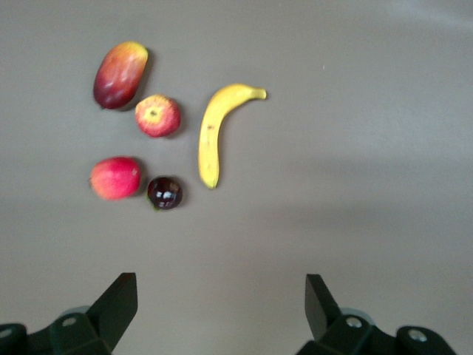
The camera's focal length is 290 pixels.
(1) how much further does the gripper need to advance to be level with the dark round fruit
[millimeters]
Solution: 319 millimeters
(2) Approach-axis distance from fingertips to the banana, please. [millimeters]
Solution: 325 millimeters
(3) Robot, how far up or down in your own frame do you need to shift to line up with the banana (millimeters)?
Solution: Up: 175 millimeters
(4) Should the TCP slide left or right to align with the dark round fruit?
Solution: Left
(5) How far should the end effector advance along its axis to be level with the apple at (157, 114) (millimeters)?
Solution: 301 millimeters
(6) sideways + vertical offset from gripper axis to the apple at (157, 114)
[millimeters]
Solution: Left: 120 millimeters / up: 141 millimeters
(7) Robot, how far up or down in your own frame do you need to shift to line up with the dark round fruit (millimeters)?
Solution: Up: 18 millimeters
